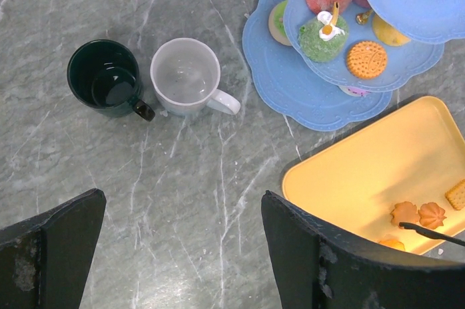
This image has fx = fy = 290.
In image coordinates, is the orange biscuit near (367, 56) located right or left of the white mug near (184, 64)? right
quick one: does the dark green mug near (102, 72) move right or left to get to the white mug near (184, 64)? right
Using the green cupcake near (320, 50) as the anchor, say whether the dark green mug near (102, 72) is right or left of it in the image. left
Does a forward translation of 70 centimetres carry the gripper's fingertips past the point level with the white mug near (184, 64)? yes
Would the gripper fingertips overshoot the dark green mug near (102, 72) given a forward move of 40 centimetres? yes
